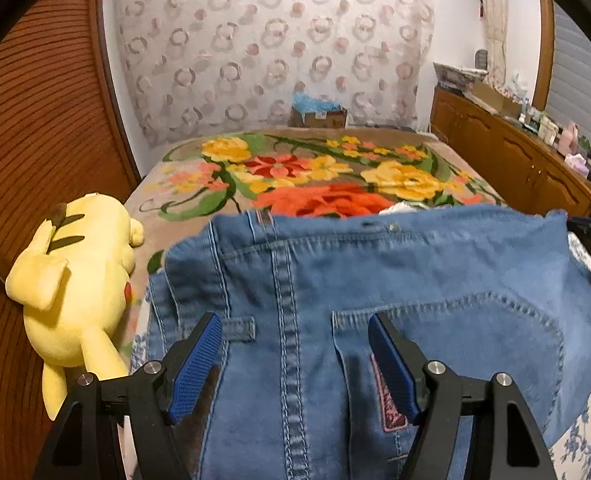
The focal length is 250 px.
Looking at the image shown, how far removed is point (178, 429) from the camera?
10.1cm

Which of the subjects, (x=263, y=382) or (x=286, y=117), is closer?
(x=263, y=382)

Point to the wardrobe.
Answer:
(34, 122)

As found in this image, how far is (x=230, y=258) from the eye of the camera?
15.4cm

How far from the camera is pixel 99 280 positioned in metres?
0.32

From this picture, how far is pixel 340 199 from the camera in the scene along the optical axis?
0.70 m

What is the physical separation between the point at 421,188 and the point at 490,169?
921mm

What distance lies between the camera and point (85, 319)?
26.0 centimetres

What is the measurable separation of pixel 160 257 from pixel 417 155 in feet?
3.42

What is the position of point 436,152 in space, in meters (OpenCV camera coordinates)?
(0.674, -0.428, 1.035)

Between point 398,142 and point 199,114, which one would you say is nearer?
point 398,142

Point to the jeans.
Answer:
[382,290]

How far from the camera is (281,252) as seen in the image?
6.18 inches

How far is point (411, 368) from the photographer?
6.8 cm

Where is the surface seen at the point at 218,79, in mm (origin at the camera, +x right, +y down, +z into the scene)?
(-500, -1069, 1387)

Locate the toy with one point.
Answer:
(75, 282)

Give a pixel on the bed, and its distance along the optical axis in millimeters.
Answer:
(227, 183), 767 millimeters

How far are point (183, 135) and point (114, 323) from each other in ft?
5.49

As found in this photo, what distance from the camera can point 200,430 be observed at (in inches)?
4.02

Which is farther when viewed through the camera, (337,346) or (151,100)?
(151,100)

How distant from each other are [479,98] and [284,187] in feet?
5.04
